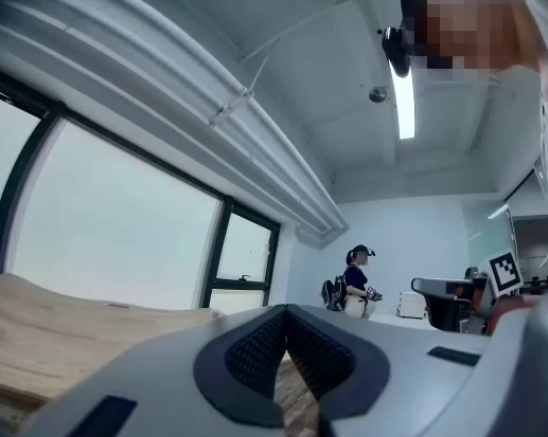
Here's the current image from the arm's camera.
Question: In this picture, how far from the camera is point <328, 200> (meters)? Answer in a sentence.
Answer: Point <328, 200> sits about 1.86 m away.

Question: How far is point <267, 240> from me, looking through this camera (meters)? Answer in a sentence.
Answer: I'd estimate 2.20 m.

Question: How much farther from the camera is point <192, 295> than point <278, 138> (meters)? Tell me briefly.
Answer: Something like 0.23 m.

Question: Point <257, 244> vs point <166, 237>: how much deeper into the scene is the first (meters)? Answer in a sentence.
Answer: Depth difference is 0.80 m.

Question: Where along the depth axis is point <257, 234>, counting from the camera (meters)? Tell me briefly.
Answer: 2.03 m, roughly.

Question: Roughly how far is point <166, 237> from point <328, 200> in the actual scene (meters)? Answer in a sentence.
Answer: The distance is about 1.72 m.

